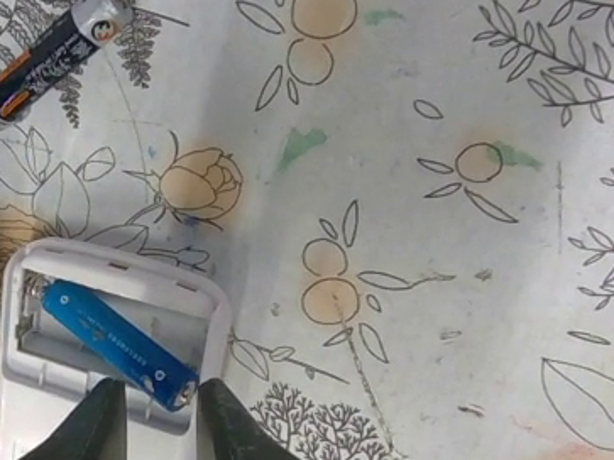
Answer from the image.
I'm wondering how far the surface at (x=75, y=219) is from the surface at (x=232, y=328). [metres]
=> 0.046 metres
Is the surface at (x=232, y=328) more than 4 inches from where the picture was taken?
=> Yes
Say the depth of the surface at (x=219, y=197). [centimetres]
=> 16.5 centimetres
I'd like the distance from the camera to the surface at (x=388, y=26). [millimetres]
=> 152 millimetres
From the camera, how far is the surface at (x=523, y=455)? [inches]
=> 6.7 inches
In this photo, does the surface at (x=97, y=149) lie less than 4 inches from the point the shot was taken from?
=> No
